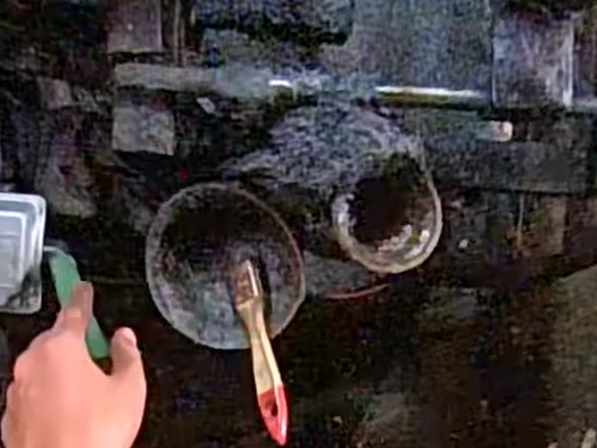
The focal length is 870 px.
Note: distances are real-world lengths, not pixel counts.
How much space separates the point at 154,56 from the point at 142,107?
37 millimetres

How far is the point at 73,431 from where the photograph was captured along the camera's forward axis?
47.3 centimetres

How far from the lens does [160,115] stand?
22.85 inches

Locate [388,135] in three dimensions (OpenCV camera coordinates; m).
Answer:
(0.062, -0.061, 0.604)

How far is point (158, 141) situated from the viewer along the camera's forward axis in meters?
0.584

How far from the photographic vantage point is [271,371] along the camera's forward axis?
62.9cm

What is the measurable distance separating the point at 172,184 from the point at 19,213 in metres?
0.110

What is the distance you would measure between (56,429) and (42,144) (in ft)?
0.854

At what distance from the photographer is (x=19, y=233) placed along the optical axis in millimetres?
607

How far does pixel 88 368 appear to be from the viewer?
509 mm

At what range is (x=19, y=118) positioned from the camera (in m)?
0.653

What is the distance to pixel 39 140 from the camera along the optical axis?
2.155ft

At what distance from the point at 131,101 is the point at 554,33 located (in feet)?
0.927

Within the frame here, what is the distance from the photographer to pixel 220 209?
65.8cm

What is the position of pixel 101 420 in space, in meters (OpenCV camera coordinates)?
(-0.112, 0.112, 0.489)

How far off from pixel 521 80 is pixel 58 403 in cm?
36.2

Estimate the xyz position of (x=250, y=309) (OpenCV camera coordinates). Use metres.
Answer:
(-0.037, 0.066, 0.657)
